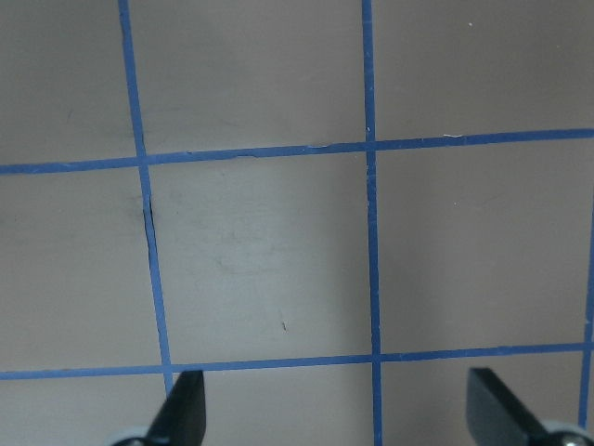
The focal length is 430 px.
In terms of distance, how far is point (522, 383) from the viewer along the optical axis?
493 mm

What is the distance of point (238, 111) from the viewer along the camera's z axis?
1.452 ft

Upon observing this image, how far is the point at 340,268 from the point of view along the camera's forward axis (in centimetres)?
47.1

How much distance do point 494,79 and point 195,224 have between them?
0.34 metres

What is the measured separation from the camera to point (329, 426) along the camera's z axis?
1.657 feet

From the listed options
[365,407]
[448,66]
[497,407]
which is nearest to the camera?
[497,407]

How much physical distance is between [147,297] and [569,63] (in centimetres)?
50.8

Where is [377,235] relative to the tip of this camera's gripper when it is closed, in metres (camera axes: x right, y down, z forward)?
(0.070, -0.044, 0.304)

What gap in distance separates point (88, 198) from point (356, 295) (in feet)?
1.01

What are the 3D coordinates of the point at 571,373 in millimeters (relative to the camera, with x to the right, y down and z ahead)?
(310, 173, 490)

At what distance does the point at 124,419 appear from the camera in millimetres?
505

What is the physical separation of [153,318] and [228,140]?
21.6 cm

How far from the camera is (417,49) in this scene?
431 millimetres

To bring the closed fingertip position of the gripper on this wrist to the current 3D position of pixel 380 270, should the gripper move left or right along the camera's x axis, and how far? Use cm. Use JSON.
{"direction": "right", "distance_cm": 7.6}

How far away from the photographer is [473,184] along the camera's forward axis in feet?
1.49

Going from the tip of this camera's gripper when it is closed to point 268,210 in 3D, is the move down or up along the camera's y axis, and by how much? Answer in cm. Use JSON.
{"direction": "up", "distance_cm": 7.1}

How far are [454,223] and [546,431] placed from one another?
36.9cm

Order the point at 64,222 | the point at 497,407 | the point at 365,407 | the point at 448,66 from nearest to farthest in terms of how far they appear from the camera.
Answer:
the point at 497,407
the point at 448,66
the point at 64,222
the point at 365,407

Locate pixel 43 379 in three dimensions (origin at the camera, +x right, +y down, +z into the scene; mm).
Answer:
(-300, 183, 497)

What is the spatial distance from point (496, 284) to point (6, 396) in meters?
0.58

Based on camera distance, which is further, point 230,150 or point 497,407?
point 230,150

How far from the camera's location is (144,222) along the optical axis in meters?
0.46

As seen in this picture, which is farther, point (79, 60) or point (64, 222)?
point (64, 222)

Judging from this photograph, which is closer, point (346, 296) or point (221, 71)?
point (221, 71)

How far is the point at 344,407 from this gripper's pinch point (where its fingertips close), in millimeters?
377

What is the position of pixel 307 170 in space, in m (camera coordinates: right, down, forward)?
(0.007, -0.054, 0.453)

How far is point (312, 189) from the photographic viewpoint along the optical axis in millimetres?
456
